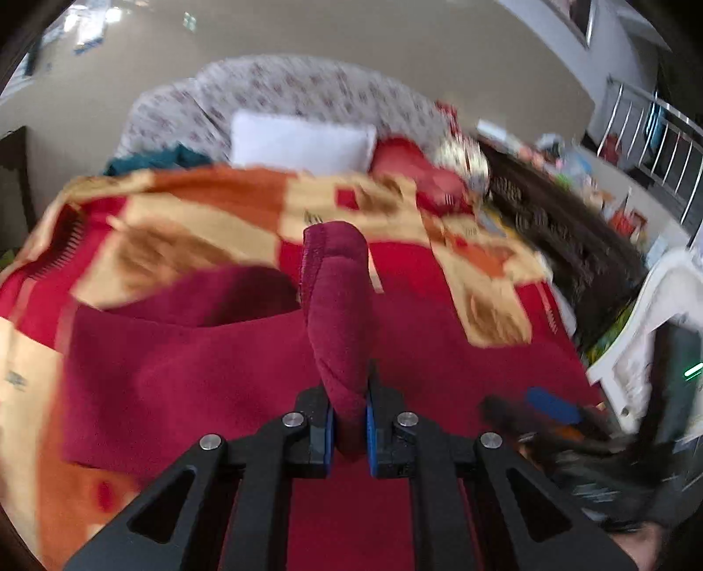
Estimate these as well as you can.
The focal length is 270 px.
distance from camera to pixel 344,306: 3.8 inches
pixel 533,108 z-depth: 41.2 inches
pixel 494,168 distance to camera: 41.6 inches
camera proximity pixel 349,295 vs pixel 174,118: Pixel 349,295
pixel 494,168 ↔ pixel 349,295 distance: 52.4 inches
